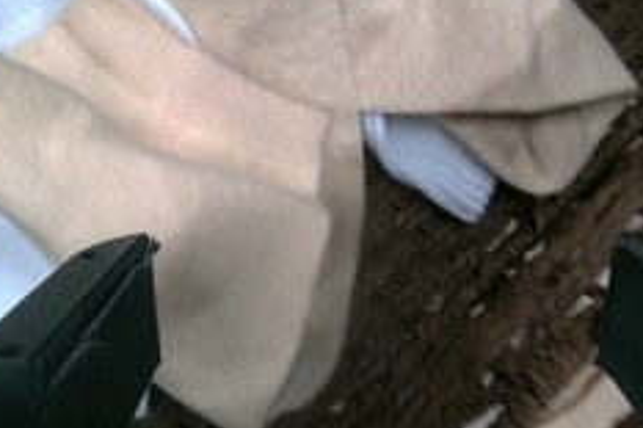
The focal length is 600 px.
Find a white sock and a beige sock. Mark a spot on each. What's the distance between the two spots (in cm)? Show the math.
White sock: at (423, 153), depth ≈ 18.1 cm
Beige sock: at (37, 153), depth ≈ 11.5 cm
Offset across the image ≈ 8.6 cm
Depth offset = 18.1 − 11.5 = 6.6 cm
Distance = √(offset across the image² + depth offset²) = √(8.6² + 6.6²) = 10.8 cm
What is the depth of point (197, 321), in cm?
13.4
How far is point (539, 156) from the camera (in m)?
0.185
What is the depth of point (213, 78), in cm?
14.8
